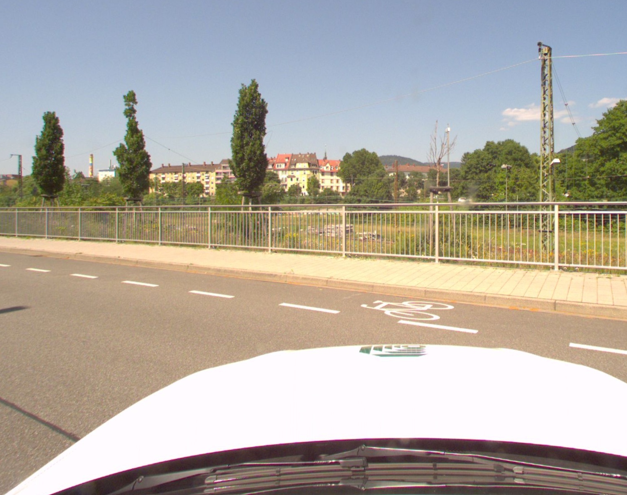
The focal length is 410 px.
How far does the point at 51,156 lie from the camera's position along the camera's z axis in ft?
76.1

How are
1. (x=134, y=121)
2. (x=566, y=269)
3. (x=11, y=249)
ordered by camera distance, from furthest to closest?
(x=134, y=121)
(x=11, y=249)
(x=566, y=269)

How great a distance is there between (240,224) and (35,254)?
6189mm

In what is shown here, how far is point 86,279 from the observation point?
971 cm

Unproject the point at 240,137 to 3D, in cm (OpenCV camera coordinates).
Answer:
(-240, -378, 1435)

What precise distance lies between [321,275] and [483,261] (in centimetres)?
370

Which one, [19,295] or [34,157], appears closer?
[19,295]

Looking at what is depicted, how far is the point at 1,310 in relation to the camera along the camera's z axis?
7149 mm

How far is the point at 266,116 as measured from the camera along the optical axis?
47.2 feet

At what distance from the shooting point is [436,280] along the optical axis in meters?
7.10

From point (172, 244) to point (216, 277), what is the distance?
6.87 m

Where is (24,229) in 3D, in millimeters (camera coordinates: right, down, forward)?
(-12121, -986, 20286)

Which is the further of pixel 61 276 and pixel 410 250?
pixel 61 276

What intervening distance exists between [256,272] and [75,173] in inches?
1244

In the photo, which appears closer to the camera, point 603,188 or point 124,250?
point 124,250

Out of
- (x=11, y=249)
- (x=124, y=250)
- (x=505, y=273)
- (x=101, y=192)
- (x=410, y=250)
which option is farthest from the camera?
(x=101, y=192)

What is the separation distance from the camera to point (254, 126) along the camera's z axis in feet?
47.4

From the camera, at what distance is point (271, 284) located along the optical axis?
8.24 metres

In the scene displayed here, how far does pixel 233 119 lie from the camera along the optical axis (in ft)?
46.8

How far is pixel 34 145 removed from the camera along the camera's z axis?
903 inches

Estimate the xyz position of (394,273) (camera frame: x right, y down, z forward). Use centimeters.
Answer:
(161, 50, 787)

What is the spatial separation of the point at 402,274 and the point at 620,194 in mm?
79935

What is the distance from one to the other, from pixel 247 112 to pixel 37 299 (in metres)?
8.52
